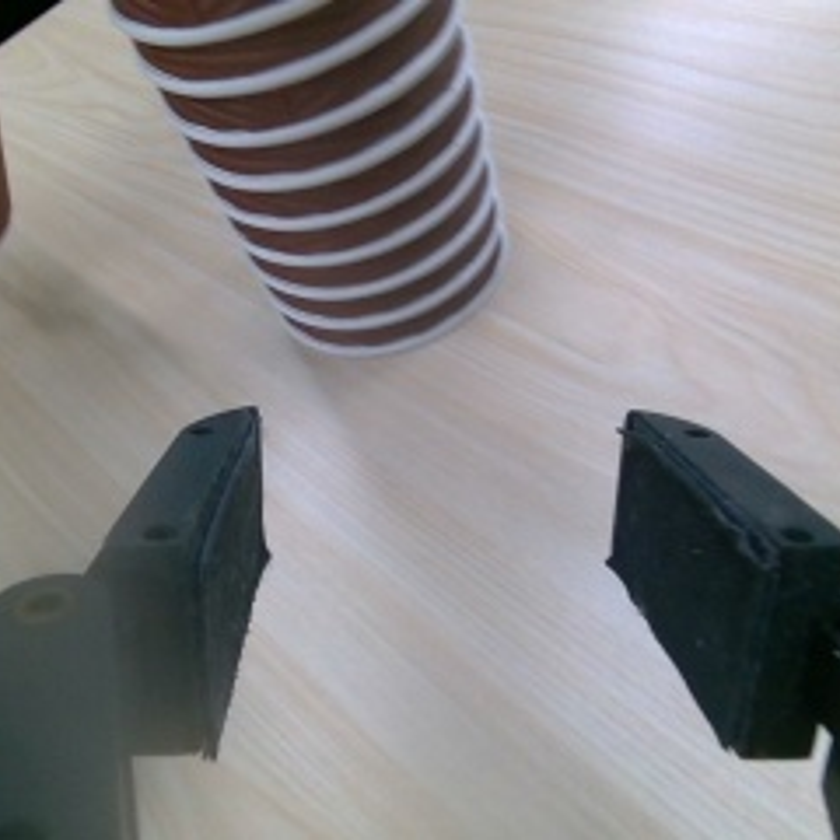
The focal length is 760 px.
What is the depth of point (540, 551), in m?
0.20
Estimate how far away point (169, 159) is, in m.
0.36
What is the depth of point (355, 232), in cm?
21.6
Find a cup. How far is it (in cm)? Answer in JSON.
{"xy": [320, 92], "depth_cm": 18.3}
